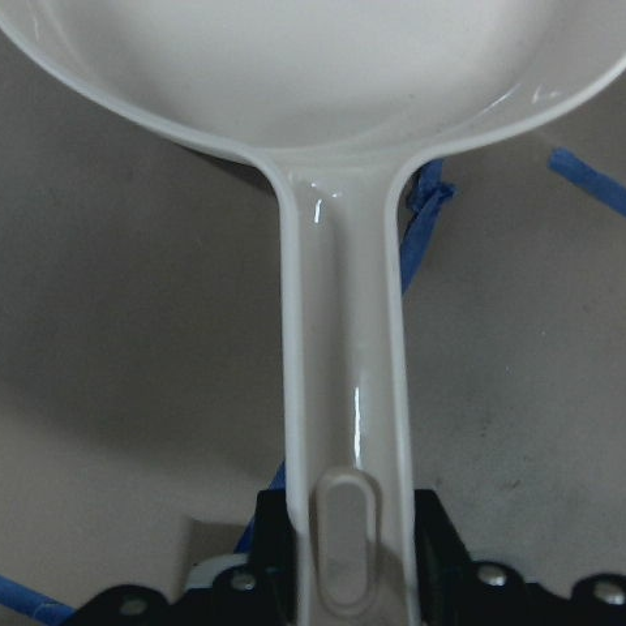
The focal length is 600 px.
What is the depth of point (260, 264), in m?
0.223
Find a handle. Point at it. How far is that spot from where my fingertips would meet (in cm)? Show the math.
Where the fingertips would meet: pixel (346, 532), depth ≈ 16.0 cm
Handle: pixel (346, 411), depth ≈ 14.8 cm
Ahead = object depth - fingertip depth = 14.8 - 16.0 = -1.2 cm
Right of the fingertips ≈ -0.1 cm
Down from the fingertips ≈ -3.4 cm
Distance = sqrt(ahead^2 + right^2 + down^2) = sqrt((-1.2)^2 + (-0.1)^2 + (-3.4)^2) = 3.6 cm
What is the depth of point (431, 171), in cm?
22.8
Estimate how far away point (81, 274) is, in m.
0.216
